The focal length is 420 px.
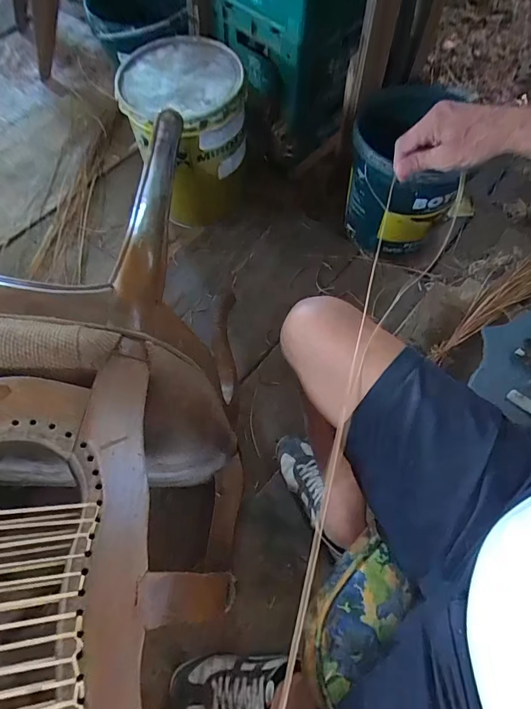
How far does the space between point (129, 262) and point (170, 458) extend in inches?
11.86

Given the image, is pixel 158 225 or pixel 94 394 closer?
pixel 94 394

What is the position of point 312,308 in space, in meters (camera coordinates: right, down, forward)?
(0.060, -0.059, 0.543)

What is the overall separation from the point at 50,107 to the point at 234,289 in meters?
1.033

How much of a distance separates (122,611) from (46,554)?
0.079 metres

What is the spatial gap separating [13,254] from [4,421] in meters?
0.967

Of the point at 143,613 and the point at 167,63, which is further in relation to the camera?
the point at 167,63

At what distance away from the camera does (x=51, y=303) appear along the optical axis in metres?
0.486

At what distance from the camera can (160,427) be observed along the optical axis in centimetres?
52.1

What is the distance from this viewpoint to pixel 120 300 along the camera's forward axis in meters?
0.503

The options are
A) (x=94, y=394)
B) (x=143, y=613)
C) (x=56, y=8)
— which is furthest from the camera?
(x=56, y=8)

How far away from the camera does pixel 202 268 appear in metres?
1.103

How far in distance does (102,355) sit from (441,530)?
0.410 m

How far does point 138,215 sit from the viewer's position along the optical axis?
0.559 meters

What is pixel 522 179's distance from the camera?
1.230 meters

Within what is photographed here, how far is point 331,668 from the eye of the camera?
1.520 feet

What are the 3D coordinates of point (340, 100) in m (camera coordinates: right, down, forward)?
(0.238, -0.809, 1.341)

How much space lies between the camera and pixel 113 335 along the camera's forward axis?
1.549 ft

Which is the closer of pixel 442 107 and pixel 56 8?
pixel 442 107

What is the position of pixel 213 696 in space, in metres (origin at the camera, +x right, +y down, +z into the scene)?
(-0.085, 0.557, 0.685)

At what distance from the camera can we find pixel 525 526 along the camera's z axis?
36.6 centimetres

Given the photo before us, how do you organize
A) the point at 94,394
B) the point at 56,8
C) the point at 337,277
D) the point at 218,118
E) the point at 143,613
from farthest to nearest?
the point at 56,8 > the point at 337,277 > the point at 218,118 > the point at 94,394 > the point at 143,613

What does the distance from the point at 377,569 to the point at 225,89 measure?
97.7 centimetres
